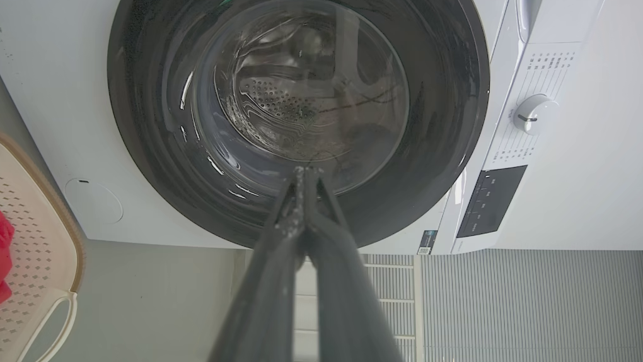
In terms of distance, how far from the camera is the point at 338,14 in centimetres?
36.0

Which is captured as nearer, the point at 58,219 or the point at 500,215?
the point at 58,219

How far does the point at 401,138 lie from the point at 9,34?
0.589 meters

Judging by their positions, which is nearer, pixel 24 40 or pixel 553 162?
pixel 24 40

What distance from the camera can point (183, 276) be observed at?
105.7 centimetres

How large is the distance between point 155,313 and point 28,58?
2.488 ft

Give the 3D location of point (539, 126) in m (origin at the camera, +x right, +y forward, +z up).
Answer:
(0.341, 0.480, 0.085)

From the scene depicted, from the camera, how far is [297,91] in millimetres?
472

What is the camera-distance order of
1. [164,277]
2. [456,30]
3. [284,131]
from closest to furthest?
[456,30], [284,131], [164,277]

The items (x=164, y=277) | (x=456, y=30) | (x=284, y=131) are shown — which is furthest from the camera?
(x=164, y=277)

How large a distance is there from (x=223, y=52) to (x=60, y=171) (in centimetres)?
39.8

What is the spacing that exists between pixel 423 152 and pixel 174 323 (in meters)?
0.989

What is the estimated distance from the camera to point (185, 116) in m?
0.431

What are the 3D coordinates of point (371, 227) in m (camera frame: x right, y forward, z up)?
(0.081, 0.512, -0.075)

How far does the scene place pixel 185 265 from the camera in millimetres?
1069

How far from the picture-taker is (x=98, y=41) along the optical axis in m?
0.396

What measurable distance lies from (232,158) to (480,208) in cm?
46.1

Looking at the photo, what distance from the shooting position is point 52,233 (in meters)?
0.445

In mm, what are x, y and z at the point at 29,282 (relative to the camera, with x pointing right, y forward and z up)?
(-453, 458, -160)

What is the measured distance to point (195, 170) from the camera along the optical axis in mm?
471

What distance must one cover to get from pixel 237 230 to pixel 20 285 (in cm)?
33.9

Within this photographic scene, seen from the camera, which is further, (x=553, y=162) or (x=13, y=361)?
(x=553, y=162)

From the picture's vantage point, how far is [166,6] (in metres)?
0.335
